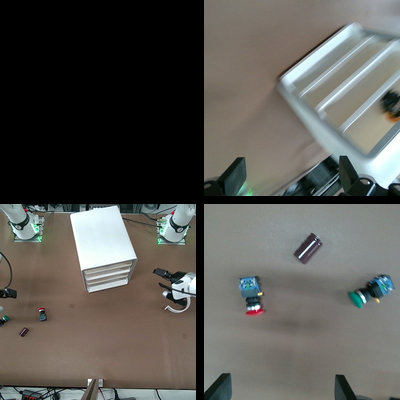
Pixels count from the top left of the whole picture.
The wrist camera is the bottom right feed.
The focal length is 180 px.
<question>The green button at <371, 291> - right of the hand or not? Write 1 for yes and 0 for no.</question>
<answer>1</answer>
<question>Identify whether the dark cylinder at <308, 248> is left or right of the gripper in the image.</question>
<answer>right</answer>
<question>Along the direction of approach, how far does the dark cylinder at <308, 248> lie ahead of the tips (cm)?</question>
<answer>17.7</answer>
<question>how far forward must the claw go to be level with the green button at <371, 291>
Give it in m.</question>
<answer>0.192</answer>
